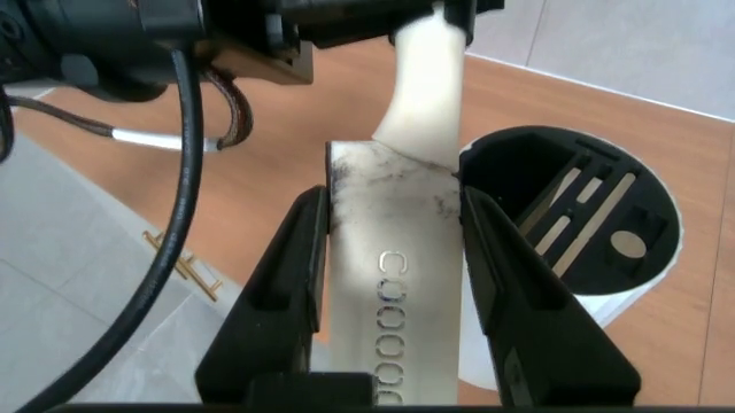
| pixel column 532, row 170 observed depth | 28.4 cm |
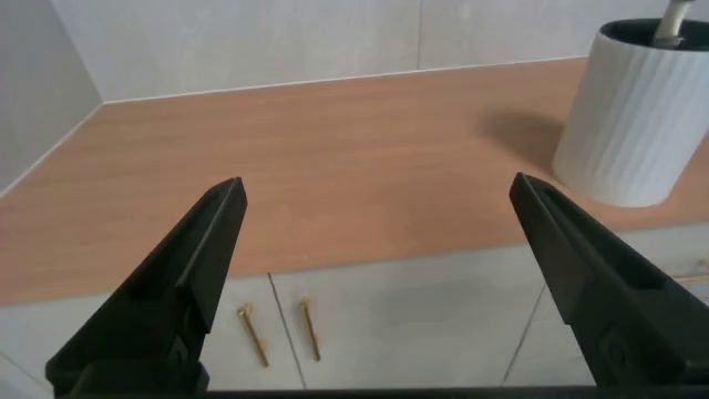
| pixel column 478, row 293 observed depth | 50.6 cm |
